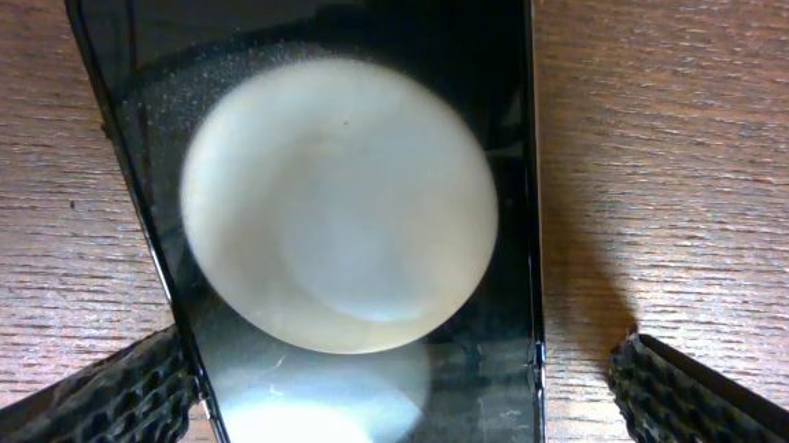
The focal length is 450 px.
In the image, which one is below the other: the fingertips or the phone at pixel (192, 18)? The fingertips.
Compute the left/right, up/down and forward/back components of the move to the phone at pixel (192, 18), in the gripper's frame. 39 millimeters left, 66 millimeters up and 13 millimeters forward.
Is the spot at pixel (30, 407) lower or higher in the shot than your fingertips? Lower.
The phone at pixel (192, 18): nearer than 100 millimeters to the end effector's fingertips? Yep.
